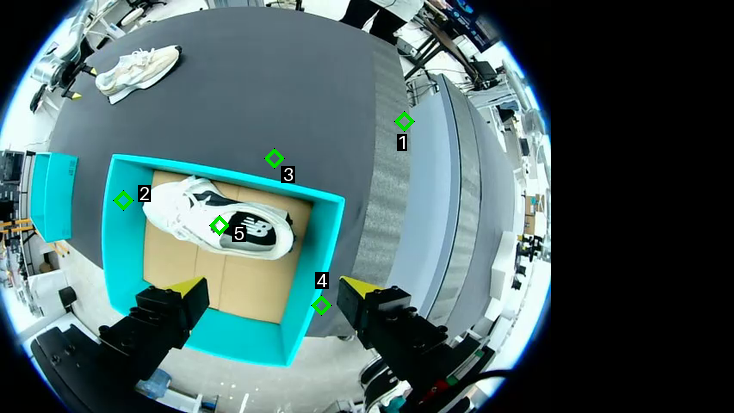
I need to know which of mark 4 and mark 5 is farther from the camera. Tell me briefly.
That would be mark 4.
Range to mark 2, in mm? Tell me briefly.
The depth is 257 millimetres.
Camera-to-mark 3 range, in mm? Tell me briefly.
Depth: 351 millimetres.
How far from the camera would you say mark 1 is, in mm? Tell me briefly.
I'd estimate 359 millimetres.
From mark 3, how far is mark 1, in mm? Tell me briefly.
The distance is about 382 millimetres.
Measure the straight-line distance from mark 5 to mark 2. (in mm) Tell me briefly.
It comes to 216 millimetres.
